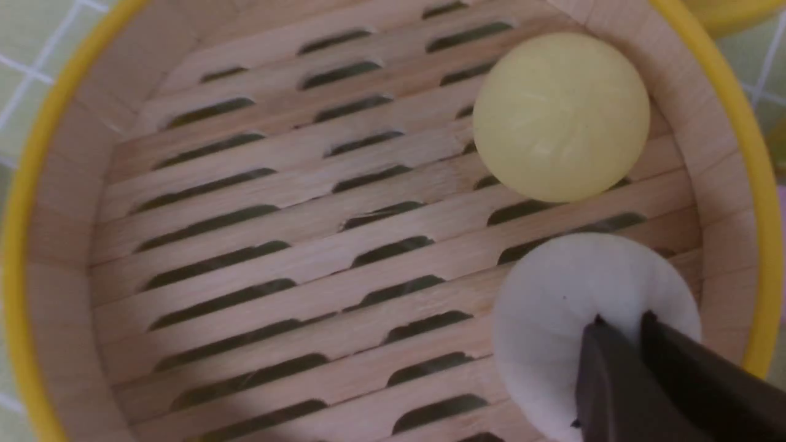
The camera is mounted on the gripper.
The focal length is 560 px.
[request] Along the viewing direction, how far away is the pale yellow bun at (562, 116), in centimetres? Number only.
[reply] 16.7
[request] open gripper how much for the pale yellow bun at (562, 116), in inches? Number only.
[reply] 2.2
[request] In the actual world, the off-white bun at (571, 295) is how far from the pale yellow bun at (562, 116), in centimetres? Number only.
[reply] 7.0
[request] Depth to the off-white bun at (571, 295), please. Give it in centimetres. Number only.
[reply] 11.8
